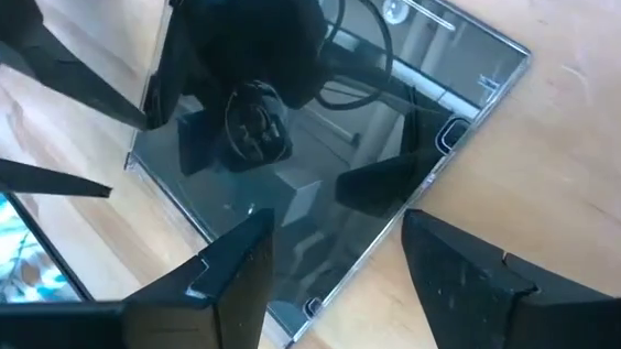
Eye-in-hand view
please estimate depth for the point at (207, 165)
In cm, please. About 15.6 cm from the camera.
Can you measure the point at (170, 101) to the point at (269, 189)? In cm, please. It comes to 6.5 cm.
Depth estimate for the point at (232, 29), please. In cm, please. Roughly 13.1 cm.
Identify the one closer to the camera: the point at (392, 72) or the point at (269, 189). The point at (392, 72), by the look of it.
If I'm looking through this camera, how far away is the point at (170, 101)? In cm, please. The depth is 16.0 cm.
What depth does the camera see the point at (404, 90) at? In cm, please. It's roughly 10.1 cm from the lens.
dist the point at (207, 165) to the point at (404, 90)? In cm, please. Around 9.3 cm, point to point.
